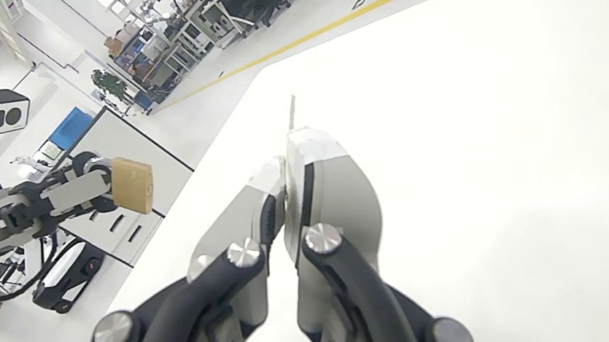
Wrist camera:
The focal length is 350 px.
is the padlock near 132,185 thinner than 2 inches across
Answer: Yes
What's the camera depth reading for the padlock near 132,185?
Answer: 11.3 inches
